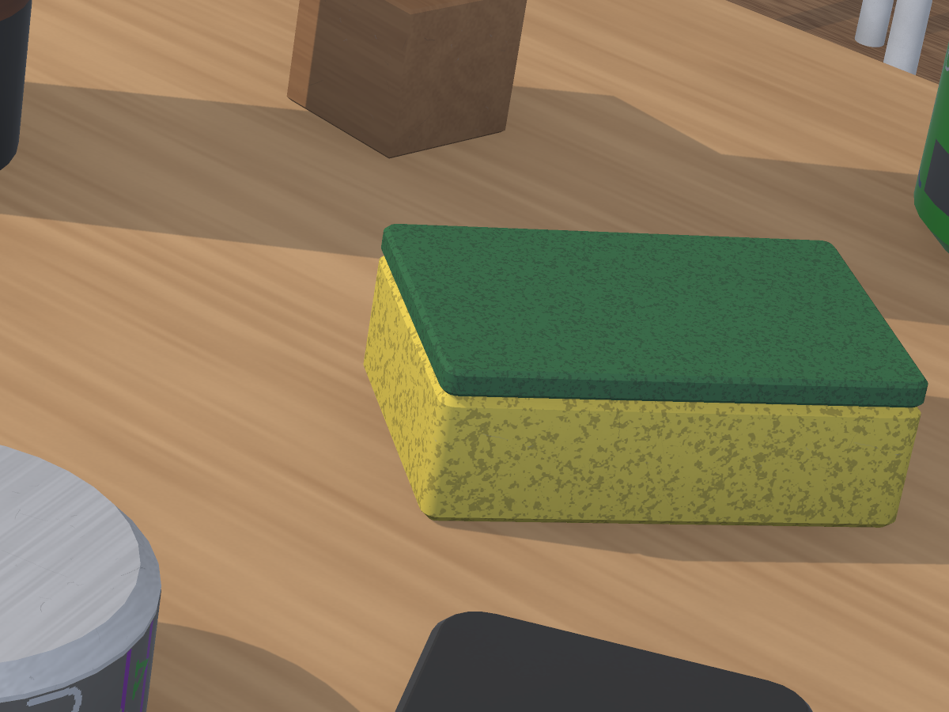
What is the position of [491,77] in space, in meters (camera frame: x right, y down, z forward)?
(0.004, -0.070, 0.835)

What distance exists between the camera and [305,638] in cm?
62.2

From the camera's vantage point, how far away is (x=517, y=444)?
0.662 metres

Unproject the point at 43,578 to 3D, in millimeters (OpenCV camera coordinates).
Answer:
(-73, 38, 561)

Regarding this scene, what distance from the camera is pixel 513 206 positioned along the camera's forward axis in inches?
31.86

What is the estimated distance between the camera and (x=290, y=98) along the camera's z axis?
2.772ft

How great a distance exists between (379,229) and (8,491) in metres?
0.216

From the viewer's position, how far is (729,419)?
670 millimetres

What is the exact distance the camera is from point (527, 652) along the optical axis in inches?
24.19

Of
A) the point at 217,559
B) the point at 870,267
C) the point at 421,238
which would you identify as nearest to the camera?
the point at 217,559

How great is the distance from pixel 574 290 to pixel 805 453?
0.059 metres

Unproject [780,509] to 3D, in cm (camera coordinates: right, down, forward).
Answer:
(6.3, 3.2, 68.3)

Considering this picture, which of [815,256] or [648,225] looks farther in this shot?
[648,225]

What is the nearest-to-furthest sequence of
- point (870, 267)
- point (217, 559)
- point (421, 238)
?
point (217, 559)
point (421, 238)
point (870, 267)

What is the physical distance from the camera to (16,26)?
769mm

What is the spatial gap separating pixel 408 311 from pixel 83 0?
0.782 feet

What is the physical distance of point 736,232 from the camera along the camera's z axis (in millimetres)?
815

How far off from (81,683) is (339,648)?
86mm

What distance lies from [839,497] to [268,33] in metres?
0.264

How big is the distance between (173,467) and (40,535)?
0.100m

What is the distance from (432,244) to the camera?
2.297 feet
